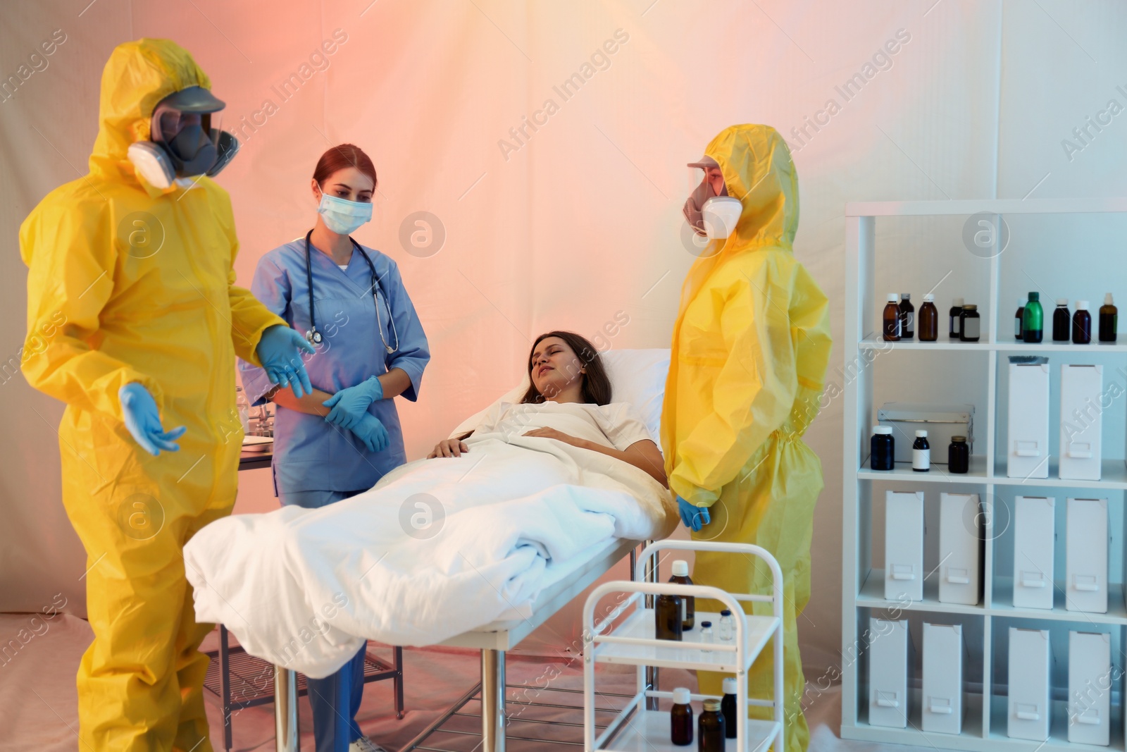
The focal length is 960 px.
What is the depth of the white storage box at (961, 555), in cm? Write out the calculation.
Endpoints: (962, 493), (960, 603)
Real size ≈ 31.7 cm
Size in pixels = √((962 - 960)² + (603 - 493)²) = 110 px
Distance from the camera = focal length · real size / size in pixels = 960 · 31.7 / 110 = 276.7 cm
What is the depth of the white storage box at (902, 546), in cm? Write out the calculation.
Endpoints: (904, 492), (903, 601)
Real size ≈ 31.7 cm
Size in pixels = √((904 - 903)² + (601 - 492)²) = 109 px
Distance from the camera = focal length · real size / size in pixels = 960 · 31.7 / 109 = 279.2 cm
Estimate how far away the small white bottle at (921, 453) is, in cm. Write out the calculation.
Endpoints: (921, 429), (920, 471)
Real size ≈ 12.1 cm
Size in pixels = √((921 - 920)² + (471 - 429)²) = 42 px
Distance from the camera = focal length · real size / size in pixels = 960 · 12.1 / 42 = 276.6 cm
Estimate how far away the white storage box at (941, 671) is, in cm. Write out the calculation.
Endpoints: (941, 624), (941, 732)
Real size ≈ 31.1 cm
Size in pixels = 732 - 624 = 108 px
Distance from the camera = focal length · real size / size in pixels = 960 · 31.1 / 108 = 276.4 cm
